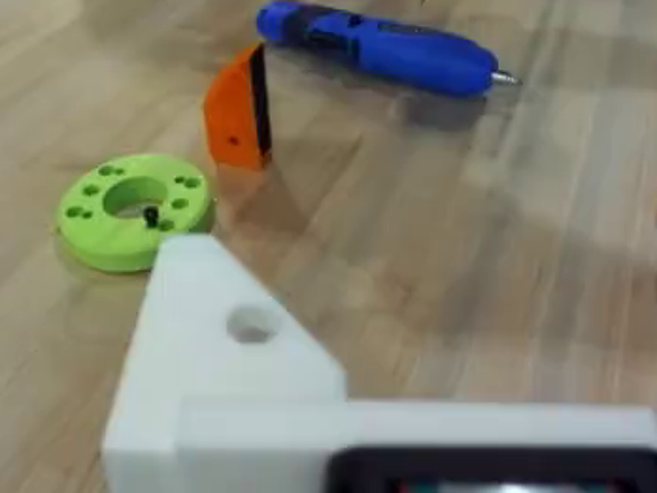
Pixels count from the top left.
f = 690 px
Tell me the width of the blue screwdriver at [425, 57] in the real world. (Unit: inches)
1.6in.

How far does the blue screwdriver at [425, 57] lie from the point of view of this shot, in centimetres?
51.0cm.

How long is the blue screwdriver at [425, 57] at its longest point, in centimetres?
21.9cm.

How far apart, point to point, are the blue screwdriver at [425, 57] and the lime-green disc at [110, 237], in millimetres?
258mm.

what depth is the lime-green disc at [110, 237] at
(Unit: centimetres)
38.4cm.

